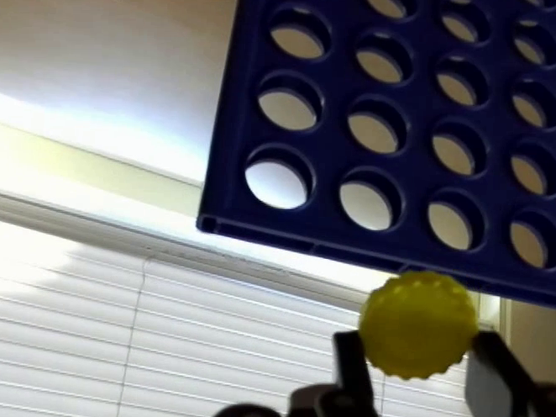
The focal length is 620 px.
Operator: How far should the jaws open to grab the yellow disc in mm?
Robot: 30
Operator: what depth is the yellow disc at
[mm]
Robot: 159
